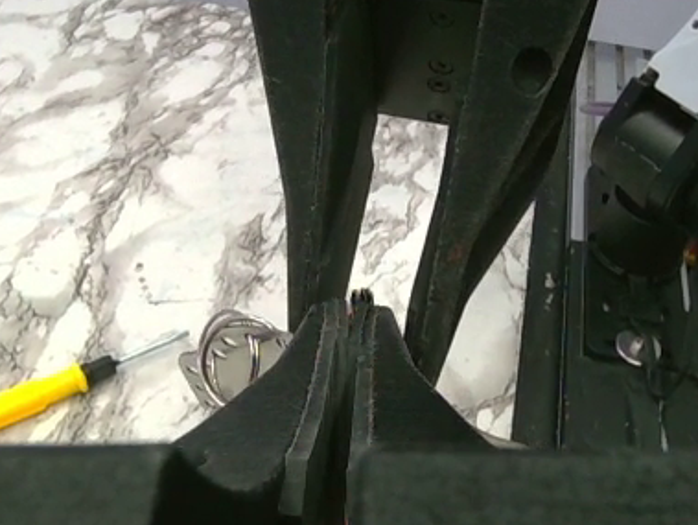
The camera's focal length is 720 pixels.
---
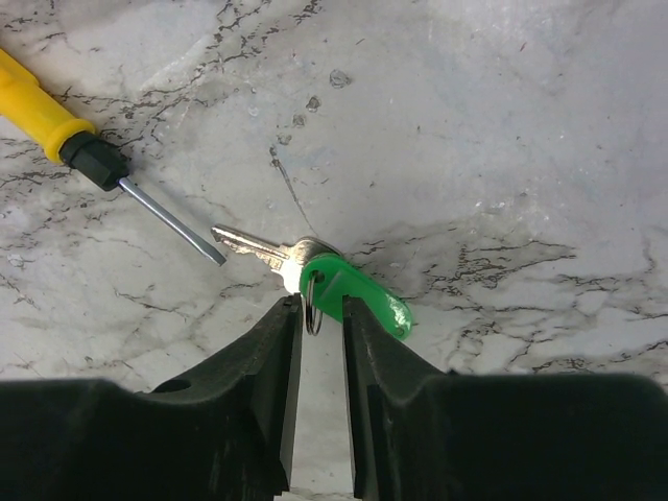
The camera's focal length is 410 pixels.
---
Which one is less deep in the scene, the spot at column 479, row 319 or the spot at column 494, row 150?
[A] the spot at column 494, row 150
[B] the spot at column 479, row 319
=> [A]
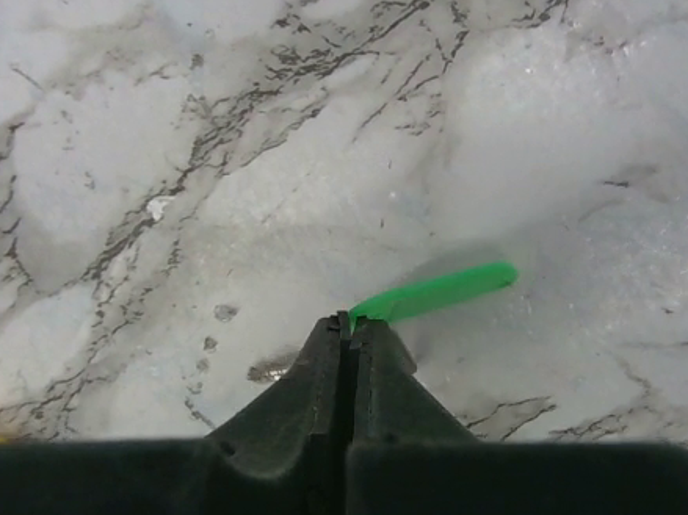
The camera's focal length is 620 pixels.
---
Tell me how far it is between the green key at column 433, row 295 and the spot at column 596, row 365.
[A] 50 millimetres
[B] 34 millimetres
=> [A]
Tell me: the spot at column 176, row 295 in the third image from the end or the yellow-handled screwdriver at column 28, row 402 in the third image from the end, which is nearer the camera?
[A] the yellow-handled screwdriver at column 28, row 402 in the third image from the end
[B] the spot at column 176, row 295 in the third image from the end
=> [A]
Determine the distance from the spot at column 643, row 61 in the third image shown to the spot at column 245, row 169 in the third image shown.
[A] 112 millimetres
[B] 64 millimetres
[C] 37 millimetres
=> [A]
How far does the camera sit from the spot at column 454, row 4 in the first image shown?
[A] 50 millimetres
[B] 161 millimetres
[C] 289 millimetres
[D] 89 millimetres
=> [B]
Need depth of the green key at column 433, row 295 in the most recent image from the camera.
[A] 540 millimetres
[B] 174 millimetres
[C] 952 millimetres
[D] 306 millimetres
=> [B]
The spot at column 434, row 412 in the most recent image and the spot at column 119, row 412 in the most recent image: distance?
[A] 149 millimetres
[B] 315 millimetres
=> [A]
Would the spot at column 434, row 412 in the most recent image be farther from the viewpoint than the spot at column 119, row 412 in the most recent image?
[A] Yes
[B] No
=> [B]
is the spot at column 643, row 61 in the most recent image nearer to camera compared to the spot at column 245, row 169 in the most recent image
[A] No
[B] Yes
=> [B]
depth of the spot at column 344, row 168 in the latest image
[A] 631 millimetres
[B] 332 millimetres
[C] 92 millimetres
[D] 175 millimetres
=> [D]
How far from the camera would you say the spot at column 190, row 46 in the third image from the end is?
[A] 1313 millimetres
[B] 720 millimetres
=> [B]
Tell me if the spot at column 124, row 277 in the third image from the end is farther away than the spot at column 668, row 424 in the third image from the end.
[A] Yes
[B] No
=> [A]
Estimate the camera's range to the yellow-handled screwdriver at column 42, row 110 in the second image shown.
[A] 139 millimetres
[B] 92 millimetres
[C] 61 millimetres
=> [A]
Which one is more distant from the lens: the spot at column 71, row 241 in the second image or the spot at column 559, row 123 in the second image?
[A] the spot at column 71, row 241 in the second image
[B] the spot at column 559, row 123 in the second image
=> [A]
